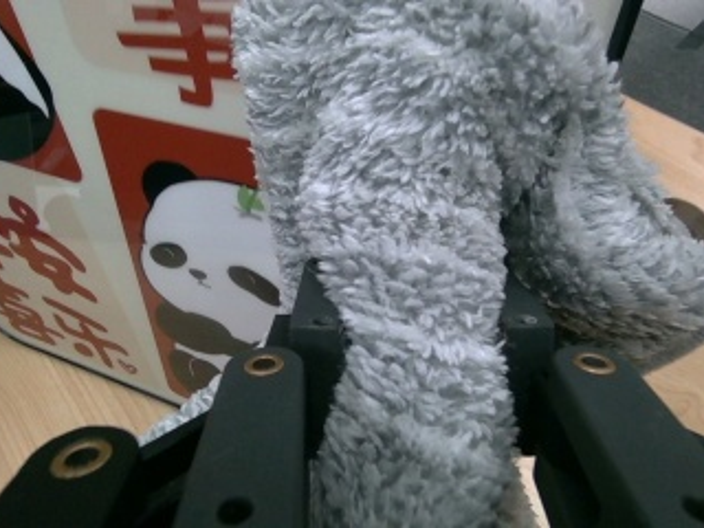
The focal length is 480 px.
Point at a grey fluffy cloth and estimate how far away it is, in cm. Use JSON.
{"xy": [454, 172], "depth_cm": 7.7}
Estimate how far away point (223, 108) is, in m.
0.133
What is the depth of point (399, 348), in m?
0.076
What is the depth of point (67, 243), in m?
0.202
